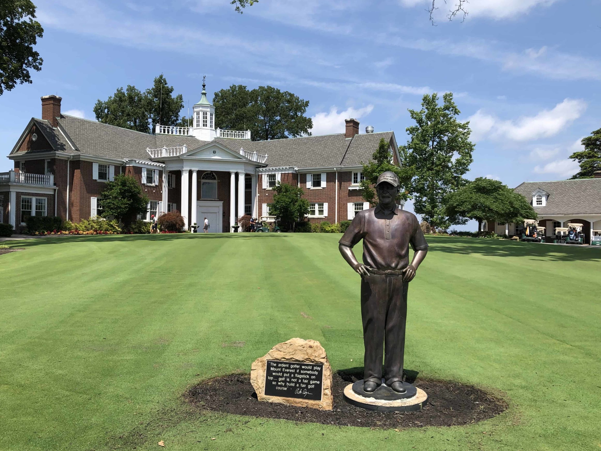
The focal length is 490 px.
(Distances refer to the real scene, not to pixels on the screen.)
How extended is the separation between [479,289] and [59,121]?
40205 mm

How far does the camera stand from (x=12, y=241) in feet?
85.8

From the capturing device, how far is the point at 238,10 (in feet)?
71.6

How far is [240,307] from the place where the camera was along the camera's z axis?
10119 mm

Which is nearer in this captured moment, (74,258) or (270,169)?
(74,258)

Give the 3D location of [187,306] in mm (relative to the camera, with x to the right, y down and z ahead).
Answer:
(-2332, 1675, 10089)

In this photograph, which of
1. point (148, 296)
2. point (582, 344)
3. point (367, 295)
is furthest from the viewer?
point (148, 296)

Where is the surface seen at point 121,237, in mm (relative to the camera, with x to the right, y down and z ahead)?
(-10760, 713, 29359)

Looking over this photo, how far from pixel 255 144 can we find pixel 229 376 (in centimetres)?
4938

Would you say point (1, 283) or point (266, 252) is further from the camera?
point (266, 252)

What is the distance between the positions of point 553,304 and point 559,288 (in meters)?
2.05

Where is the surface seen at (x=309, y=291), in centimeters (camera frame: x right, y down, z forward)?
(21, 161, 1195)

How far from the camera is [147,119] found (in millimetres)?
66512

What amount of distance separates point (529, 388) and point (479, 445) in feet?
6.40

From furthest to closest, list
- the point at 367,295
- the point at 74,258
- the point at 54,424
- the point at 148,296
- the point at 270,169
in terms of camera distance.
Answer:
the point at 270,169 > the point at 74,258 > the point at 148,296 > the point at 367,295 > the point at 54,424

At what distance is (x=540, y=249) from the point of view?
24.5m

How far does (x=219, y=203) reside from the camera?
155 feet

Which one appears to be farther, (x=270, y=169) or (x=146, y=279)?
(x=270, y=169)

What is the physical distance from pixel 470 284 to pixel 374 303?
27.3ft

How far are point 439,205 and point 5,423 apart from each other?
47.3 metres

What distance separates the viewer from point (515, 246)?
26.2 m

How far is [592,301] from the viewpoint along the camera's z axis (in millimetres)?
10904

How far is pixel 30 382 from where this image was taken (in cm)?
594
